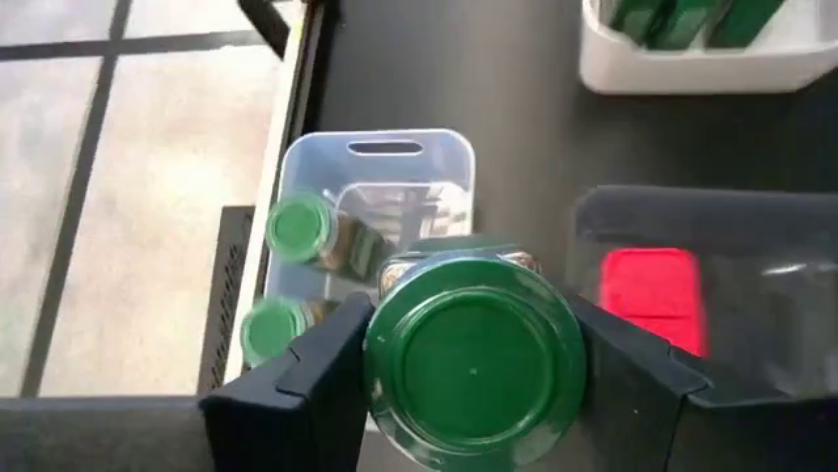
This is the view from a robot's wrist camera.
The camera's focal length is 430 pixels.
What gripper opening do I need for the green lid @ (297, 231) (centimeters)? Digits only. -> 4.1
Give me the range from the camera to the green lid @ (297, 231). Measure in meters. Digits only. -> 0.258
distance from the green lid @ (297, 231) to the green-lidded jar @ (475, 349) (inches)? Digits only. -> 7.9
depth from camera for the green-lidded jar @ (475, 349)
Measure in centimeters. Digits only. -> 7.9
